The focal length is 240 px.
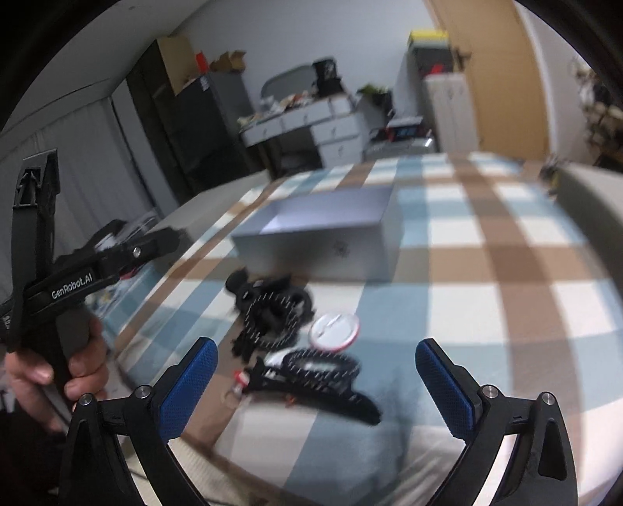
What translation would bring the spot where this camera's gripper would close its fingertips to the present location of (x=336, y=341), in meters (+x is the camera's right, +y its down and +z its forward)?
(0.013, 0.021, 0.057)

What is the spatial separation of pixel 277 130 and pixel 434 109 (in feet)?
3.859

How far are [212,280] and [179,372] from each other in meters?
0.283

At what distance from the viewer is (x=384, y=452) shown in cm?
10.7

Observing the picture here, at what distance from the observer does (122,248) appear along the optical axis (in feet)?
0.346

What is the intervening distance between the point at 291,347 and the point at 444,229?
22.1 centimetres

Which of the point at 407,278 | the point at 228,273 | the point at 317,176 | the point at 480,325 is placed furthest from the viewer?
the point at 317,176

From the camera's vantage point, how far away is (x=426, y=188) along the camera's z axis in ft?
1.209

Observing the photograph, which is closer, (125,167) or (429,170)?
(429,170)

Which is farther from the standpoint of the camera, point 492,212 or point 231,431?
point 492,212

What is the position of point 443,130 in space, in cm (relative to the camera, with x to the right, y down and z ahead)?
(81.5, -90.7, 121.4)

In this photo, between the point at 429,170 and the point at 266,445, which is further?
the point at 429,170

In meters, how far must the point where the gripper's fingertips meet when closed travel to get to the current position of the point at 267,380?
0.051

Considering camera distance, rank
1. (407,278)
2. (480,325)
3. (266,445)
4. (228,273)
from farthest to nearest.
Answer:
(228,273) → (407,278) → (480,325) → (266,445)

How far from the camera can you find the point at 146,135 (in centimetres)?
199.9

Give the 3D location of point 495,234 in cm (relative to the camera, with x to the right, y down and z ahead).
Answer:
(20.6, -4.1, 22.1)

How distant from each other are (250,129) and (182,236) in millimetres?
1611

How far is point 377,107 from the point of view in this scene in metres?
1.525

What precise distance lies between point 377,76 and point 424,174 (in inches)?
69.94

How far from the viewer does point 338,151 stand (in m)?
1.633

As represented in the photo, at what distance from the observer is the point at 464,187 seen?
13.20 inches

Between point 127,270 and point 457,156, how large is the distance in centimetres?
65.7

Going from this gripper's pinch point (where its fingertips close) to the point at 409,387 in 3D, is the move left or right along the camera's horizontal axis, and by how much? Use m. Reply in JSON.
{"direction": "right", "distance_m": 0.059}

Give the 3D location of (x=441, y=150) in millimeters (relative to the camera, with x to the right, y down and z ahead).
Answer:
(825, -800, 1303)

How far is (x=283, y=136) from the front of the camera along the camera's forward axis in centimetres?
205.8

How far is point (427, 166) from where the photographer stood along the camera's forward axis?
46.2 centimetres

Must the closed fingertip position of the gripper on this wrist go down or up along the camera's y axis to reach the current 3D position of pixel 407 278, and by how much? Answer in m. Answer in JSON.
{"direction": "up", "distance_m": 0.028}
